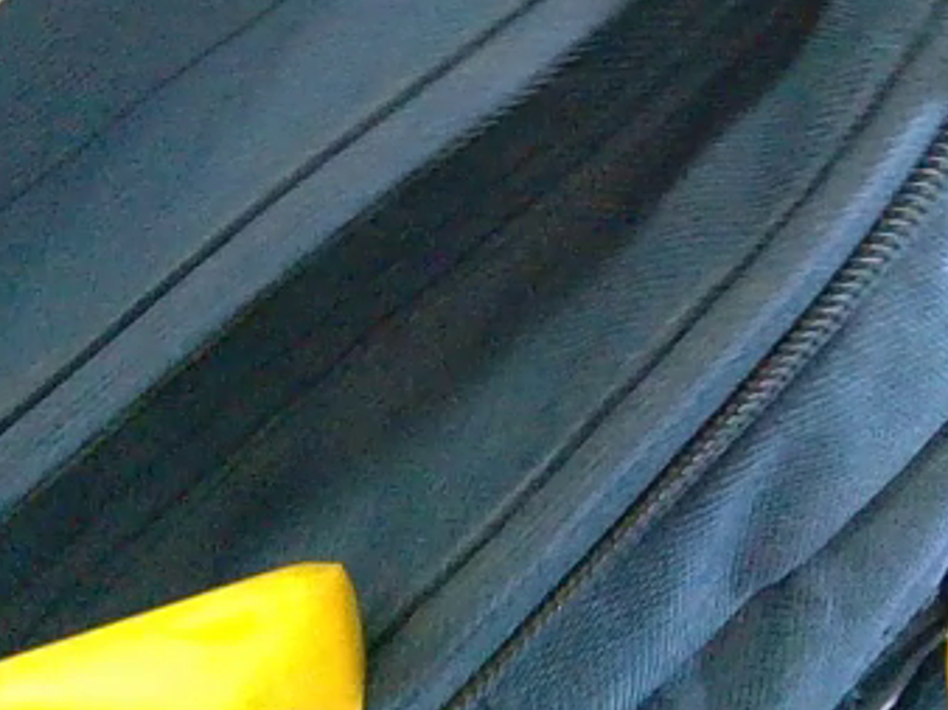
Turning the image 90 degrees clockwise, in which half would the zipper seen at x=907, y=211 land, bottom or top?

bottom

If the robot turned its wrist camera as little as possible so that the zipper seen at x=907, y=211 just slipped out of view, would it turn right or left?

left

